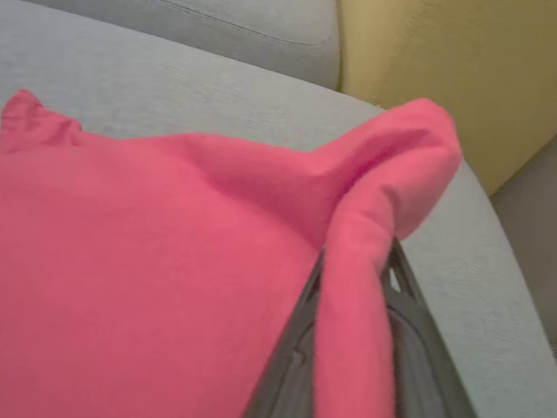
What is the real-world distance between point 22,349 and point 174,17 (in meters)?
0.376

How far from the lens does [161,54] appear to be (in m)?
0.310

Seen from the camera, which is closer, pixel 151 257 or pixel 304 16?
pixel 151 257

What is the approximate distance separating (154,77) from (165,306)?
18.5 centimetres

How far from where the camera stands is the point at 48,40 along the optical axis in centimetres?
28.1

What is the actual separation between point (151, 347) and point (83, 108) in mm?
157

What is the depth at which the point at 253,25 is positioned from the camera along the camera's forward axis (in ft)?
1.444

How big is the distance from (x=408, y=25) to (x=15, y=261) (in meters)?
0.401

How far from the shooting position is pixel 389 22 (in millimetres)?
417

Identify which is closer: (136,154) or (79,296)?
(79,296)

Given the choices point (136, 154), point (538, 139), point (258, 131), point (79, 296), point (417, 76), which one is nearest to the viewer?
point (79, 296)

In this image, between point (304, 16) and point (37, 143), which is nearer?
point (37, 143)

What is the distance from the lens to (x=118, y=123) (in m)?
0.240

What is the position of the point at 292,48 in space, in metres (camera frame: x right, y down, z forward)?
(0.018, -0.193, 0.454)

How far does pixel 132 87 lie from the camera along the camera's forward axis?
0.879 feet

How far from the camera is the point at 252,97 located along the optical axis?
303 mm

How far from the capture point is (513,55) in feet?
1.216

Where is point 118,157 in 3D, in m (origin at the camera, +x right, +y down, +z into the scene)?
(-0.077, -0.025, 0.200)

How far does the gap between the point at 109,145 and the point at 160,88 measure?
88 mm

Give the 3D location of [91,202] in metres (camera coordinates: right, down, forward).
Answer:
(-0.081, -0.002, 0.183)

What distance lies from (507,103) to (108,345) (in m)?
0.474

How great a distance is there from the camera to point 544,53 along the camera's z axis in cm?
36.4

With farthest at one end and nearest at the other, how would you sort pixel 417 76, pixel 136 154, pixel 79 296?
pixel 417 76, pixel 136 154, pixel 79 296
